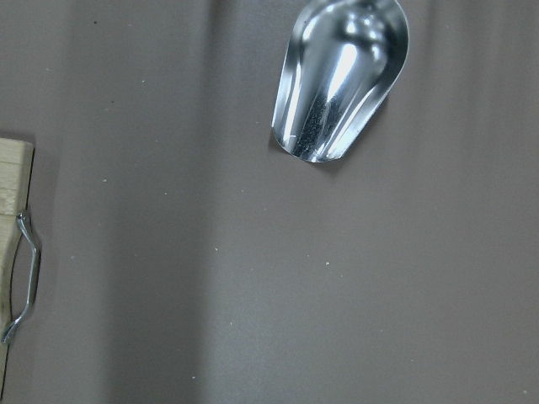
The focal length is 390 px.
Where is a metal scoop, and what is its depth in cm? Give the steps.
Position in the image: (341, 81)
Edge pixels: (283, 65), (390, 89)
Size in the image = sqrt((390 - 283)**2 + (89 - 65)**2) = 110 px
Actual size ~ 9.4 cm
Depth = focal length * actual size / size in the image = 390 * 9.4 / 110 = 33.3 cm
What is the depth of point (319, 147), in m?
0.345
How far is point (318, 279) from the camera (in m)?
0.361
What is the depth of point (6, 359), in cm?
35.2
